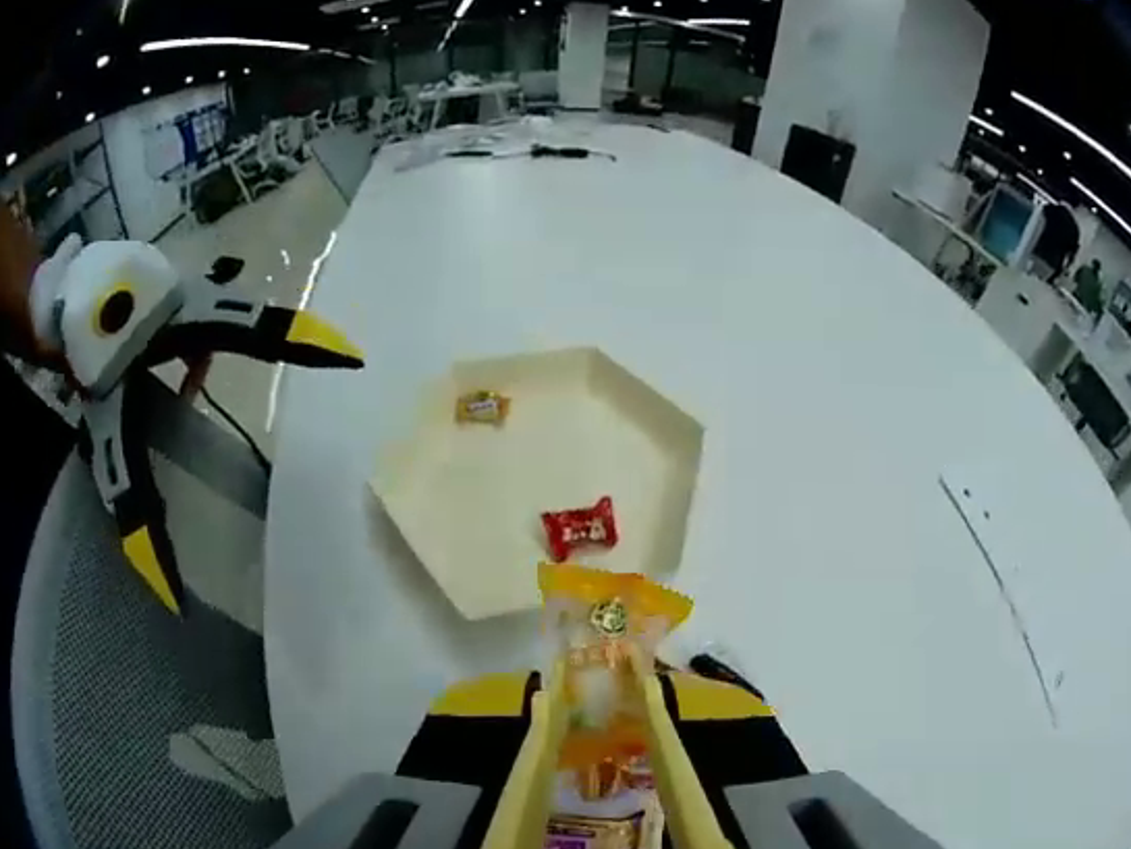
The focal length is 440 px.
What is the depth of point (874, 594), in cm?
26.8
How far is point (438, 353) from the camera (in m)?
0.37
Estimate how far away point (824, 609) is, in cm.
26.0
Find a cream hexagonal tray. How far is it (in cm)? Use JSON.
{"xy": [586, 432], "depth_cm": 32.2}
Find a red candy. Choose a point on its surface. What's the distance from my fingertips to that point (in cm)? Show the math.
Where the fingertips would meet: pixel (640, 660), depth ≈ 12.8 cm
Red candy: pixel (582, 526), depth ≈ 25.8 cm
Ahead = object depth - fingertip depth = 25.8 - 12.8 = 13.0 cm
Right of the fingertips ≈ -2.4 cm
Down from the fingertips ≈ -2.9 cm
Straight-line distance = sqrt(ahead^2 + right^2 + down^2) = sqrt(13.0^2 + (-2.4)^2 + (-2.9)^2) = 13.5 cm
